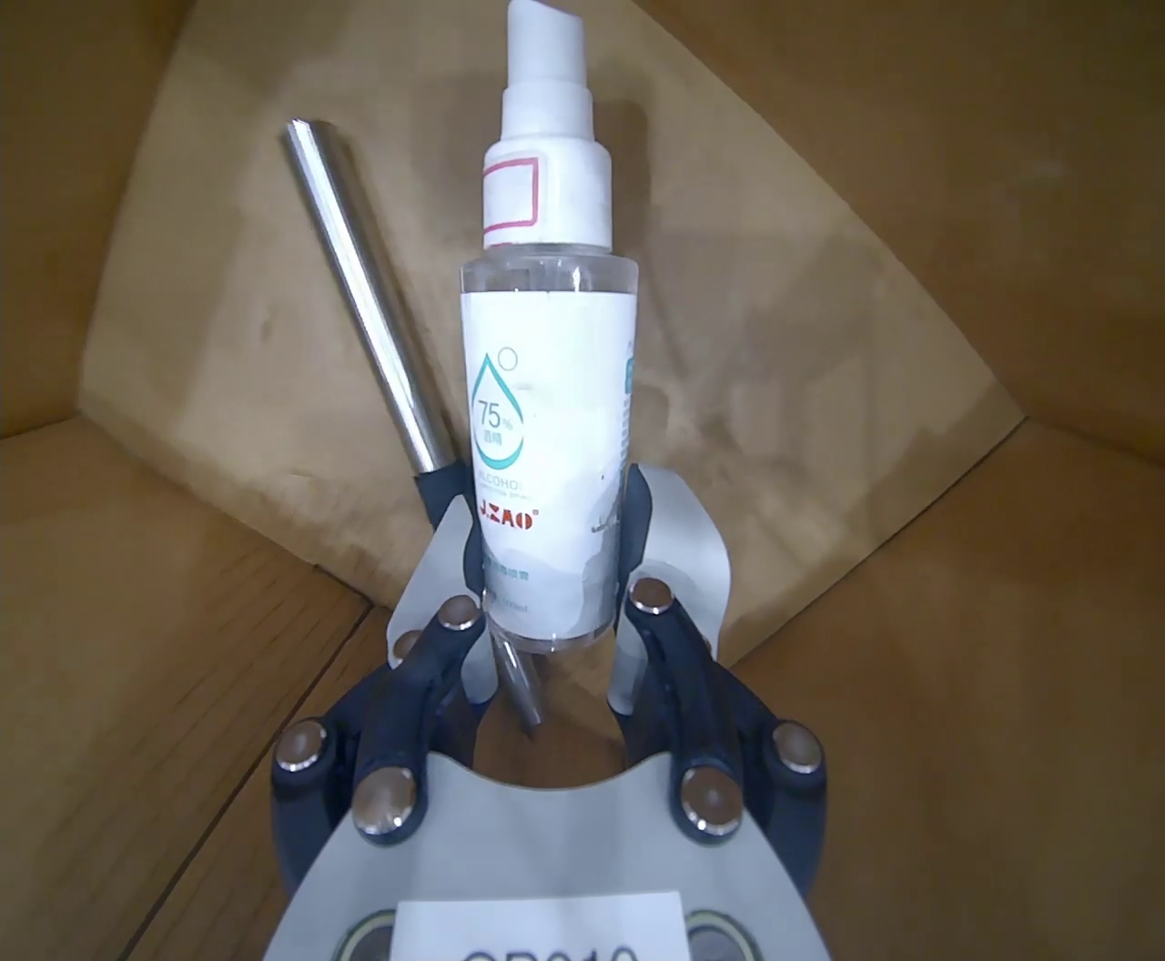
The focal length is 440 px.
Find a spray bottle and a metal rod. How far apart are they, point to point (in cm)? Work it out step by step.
Spray bottle: at (544, 362), depth ≈ 8.4 cm
Metal rod: at (364, 298), depth ≈ 13.3 cm
Gap in the image plane ≈ 6.8 cm
Depth gap = 13.3 - 8.4 = 4.9 cm
Distance = √(gap in the image plane² + depth gap²) = √(6.8² + 4.9²) = 8.4 cm
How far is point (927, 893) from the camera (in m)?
0.098
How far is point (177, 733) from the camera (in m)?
0.123
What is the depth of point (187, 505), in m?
0.176
